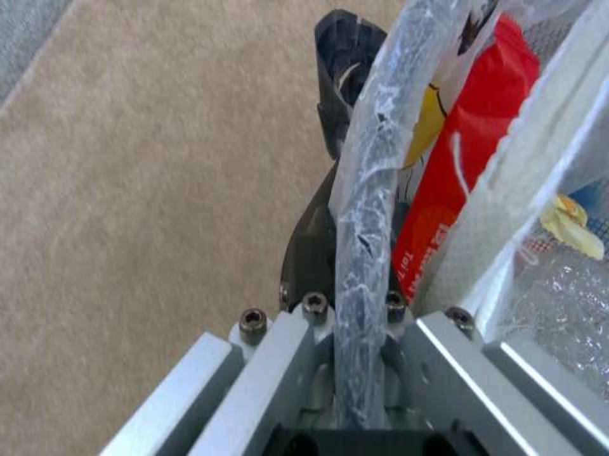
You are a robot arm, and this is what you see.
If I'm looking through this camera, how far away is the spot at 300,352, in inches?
3.3
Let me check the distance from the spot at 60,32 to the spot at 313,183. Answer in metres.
0.420
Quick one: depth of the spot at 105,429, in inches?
12.7
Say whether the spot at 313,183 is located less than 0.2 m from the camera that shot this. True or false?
false
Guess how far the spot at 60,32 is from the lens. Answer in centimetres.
46.1
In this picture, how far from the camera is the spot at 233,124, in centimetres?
46.2
